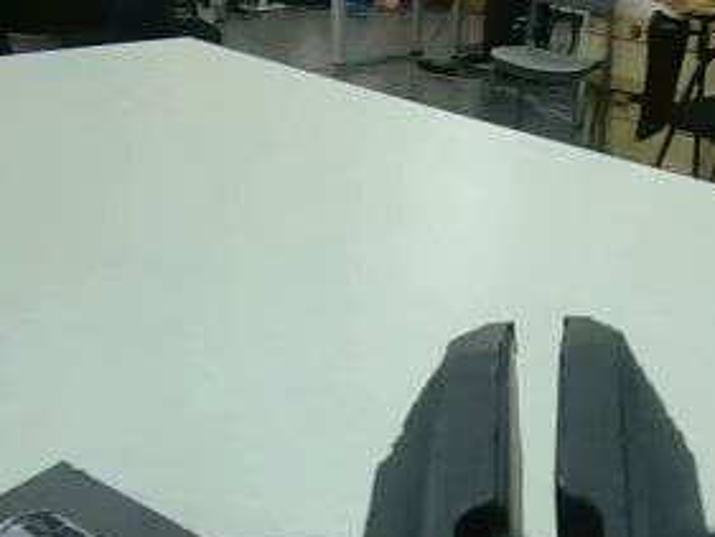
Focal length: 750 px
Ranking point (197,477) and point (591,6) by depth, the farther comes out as point (591,6).
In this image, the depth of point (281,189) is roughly 55.2 cm.
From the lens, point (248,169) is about 58.5 cm away.
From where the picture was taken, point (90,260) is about 44.4 cm away.
